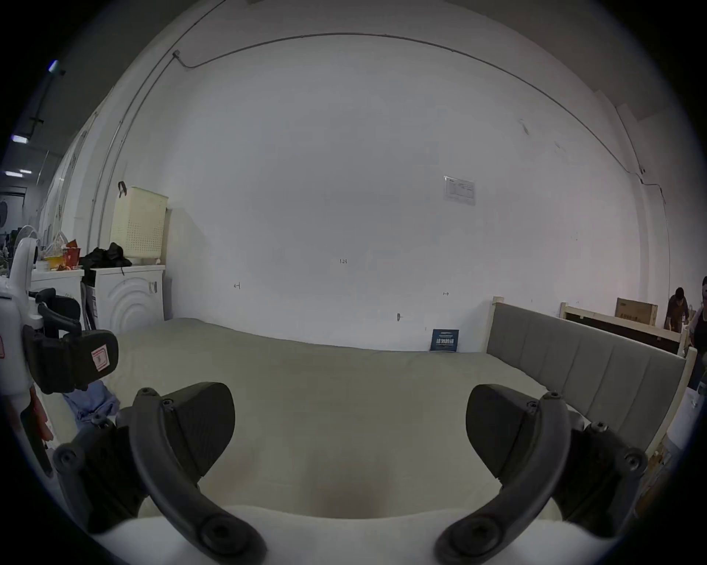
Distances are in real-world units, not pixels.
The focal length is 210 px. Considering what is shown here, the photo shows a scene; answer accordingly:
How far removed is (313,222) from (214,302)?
0.82m

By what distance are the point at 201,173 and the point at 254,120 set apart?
538 millimetres

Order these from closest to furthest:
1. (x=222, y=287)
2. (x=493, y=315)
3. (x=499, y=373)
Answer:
1. (x=499, y=373)
2. (x=493, y=315)
3. (x=222, y=287)

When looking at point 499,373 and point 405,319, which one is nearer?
point 499,373

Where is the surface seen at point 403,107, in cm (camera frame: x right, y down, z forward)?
(33.8, -118.8, 106.3)

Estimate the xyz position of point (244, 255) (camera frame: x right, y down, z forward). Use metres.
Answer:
(-0.653, -0.163, 1.135)

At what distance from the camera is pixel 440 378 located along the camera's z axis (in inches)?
30.01

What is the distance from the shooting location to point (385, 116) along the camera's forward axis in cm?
107.1

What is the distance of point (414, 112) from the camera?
3.493ft

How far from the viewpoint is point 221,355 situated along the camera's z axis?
2.493 ft

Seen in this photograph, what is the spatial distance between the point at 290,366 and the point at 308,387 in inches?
6.70

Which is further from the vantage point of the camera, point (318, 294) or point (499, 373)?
point (318, 294)

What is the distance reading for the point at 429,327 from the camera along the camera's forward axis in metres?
1.15

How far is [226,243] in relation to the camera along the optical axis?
1132 mm

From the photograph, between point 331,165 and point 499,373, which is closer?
point 499,373

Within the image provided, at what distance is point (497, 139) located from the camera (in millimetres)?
1067

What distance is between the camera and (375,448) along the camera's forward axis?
40.0 cm

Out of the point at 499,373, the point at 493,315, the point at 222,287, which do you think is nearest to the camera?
the point at 499,373

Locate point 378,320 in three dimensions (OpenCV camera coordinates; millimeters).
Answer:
(137, 211, 1147)

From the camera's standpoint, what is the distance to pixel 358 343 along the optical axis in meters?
1.15

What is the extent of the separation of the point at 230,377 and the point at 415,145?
152.6cm

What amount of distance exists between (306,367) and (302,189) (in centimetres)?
94.7

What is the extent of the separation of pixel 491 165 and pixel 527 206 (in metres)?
0.39
